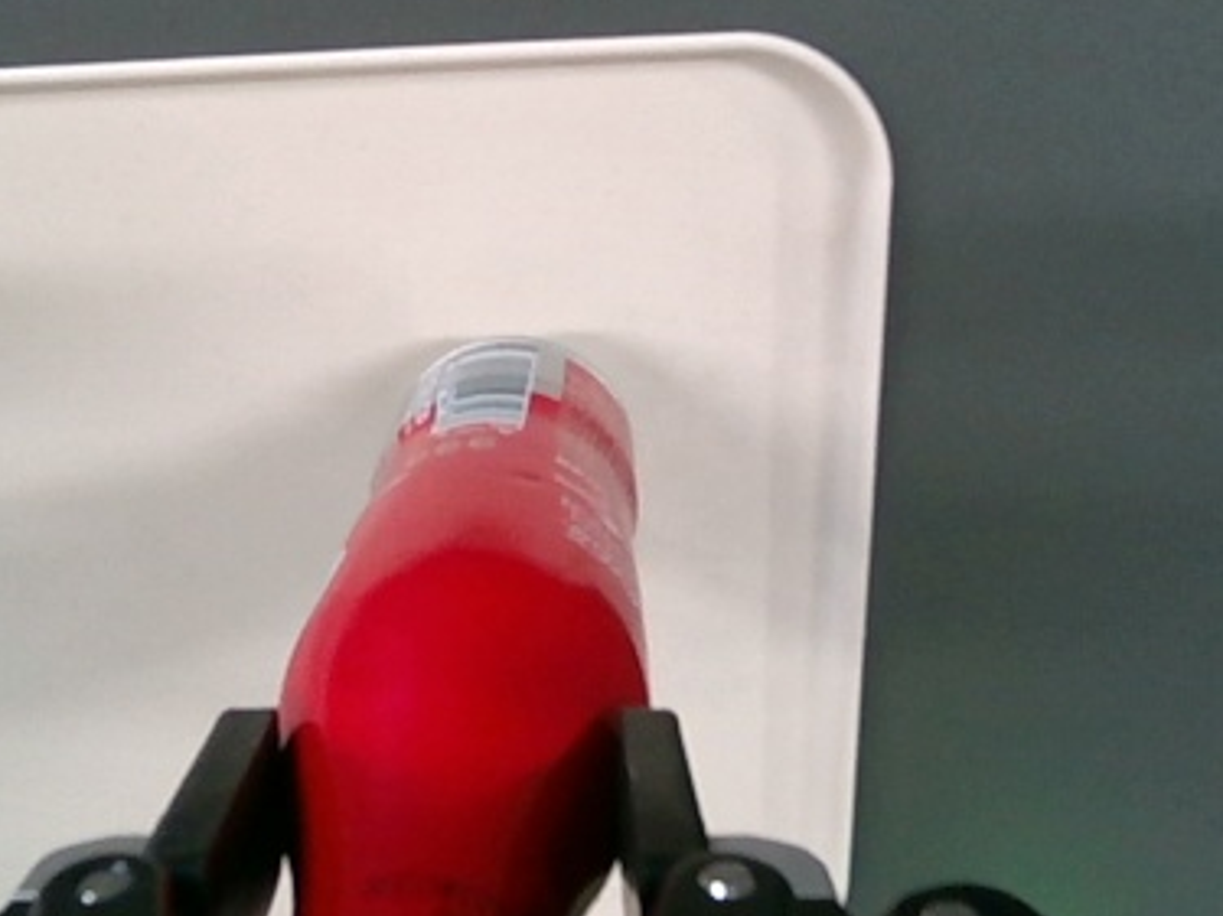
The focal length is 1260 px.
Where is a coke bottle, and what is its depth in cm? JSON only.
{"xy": [468, 673], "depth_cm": 13.5}
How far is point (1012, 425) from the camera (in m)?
0.31
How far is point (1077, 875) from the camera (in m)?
0.36
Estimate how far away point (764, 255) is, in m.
0.29
